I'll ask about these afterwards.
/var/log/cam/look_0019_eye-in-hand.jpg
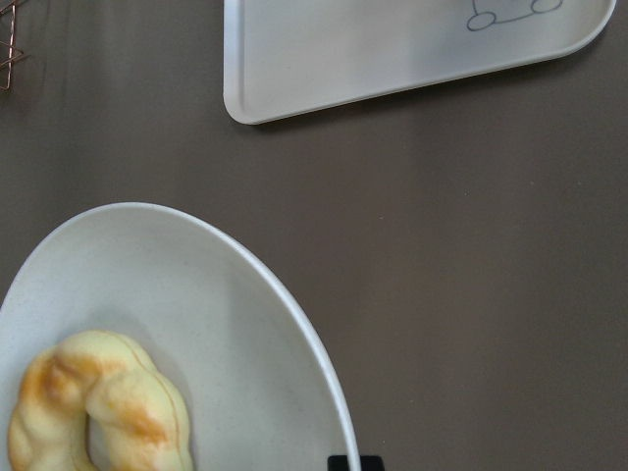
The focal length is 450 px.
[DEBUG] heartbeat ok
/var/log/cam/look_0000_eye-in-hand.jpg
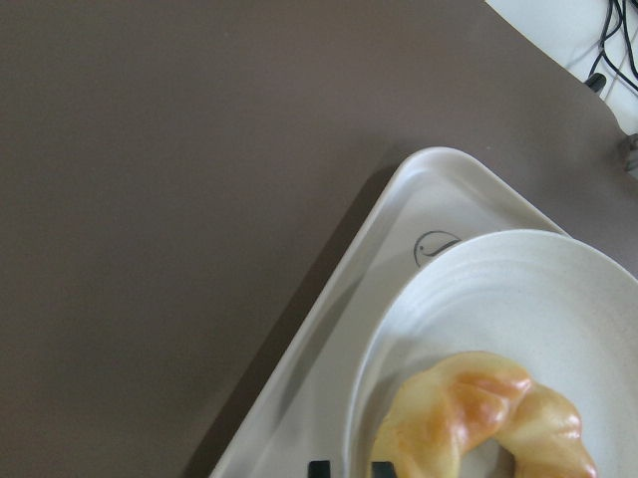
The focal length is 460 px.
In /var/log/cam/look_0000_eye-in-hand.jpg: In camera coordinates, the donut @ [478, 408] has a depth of 0.169 metres.
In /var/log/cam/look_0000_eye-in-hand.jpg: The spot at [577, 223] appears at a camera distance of 0.269 metres.
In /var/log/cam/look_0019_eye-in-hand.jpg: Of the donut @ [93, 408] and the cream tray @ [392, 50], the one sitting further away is the cream tray.
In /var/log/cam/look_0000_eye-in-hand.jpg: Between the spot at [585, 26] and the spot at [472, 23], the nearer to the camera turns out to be the spot at [472, 23].
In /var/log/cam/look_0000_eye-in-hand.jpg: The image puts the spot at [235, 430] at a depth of 0.177 metres.
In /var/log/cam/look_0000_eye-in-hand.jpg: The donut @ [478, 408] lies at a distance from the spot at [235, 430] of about 0.091 metres.
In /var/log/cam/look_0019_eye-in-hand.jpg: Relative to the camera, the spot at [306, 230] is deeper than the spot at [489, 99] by 0.066 metres.
